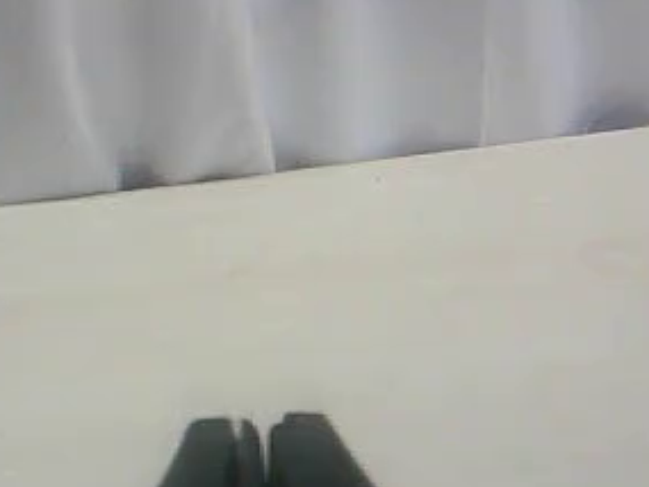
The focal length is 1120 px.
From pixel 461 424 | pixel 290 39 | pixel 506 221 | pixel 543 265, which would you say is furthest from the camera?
pixel 290 39

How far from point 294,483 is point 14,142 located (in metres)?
0.619

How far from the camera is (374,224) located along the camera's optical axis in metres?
0.640

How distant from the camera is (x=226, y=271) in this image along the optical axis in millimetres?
602

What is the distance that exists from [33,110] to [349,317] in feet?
0.834

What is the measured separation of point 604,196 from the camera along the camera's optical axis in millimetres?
652

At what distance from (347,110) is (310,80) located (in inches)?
1.22

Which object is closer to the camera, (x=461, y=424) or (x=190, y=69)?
(x=461, y=424)

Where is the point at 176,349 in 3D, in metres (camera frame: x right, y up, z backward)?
(-0.071, -0.051, -0.536)

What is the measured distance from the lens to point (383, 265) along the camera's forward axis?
1.954 ft

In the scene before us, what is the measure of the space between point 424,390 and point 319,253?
14.1cm

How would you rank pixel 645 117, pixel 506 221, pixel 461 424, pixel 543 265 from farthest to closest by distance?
1. pixel 645 117
2. pixel 506 221
3. pixel 543 265
4. pixel 461 424

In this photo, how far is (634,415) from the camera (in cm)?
47.0

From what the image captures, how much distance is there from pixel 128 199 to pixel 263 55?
12.2cm

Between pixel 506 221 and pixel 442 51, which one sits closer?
pixel 506 221

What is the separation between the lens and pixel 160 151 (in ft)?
2.280

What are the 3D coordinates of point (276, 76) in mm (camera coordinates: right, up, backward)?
(-30, 103, -689)

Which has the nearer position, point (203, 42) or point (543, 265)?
point (543, 265)

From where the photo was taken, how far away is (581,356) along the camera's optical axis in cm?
50.9

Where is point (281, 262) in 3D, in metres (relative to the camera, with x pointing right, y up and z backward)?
(-0.024, -0.010, -0.606)

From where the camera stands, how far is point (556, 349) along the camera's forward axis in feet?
1.692

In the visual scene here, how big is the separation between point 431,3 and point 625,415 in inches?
12.15

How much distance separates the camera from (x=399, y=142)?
0.722m
